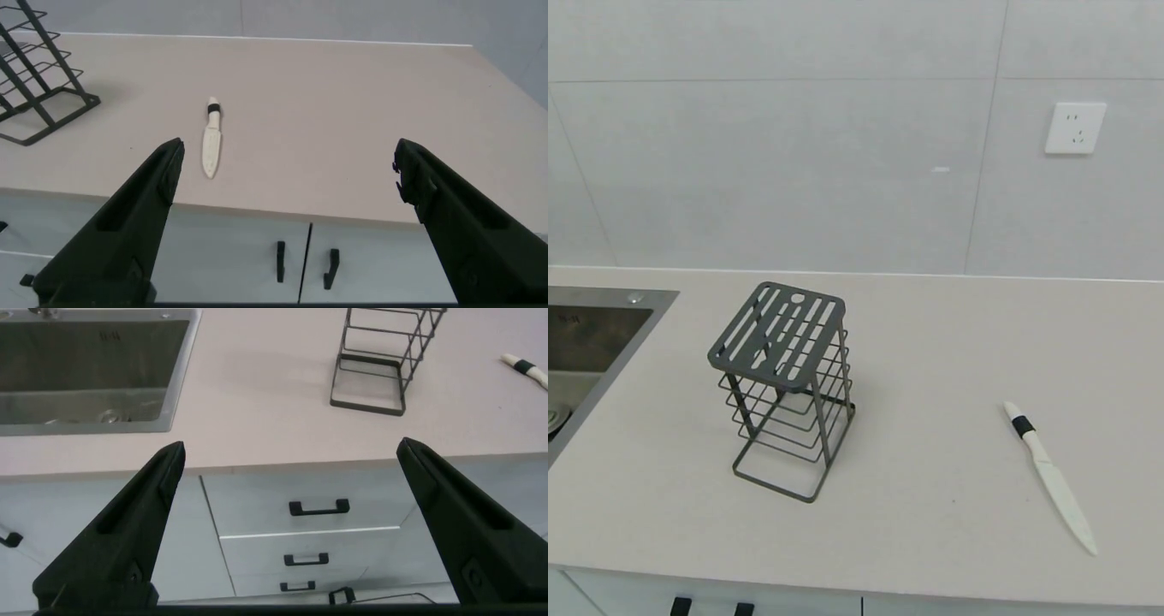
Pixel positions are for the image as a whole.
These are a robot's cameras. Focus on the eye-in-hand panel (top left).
**From the cabinet door handles at (280, 262), how far is the surface at (445, 136), in inches? Roughly is fine.**
About 13 inches.

**What's the depth to the cabinet door handles at (280, 262), in inches? Roughly is fine.**
About 17 inches.

**does the surface at (333, 281) sit further than 40 inches away from the lens
Write 1 for yes and 0 for no.**
0

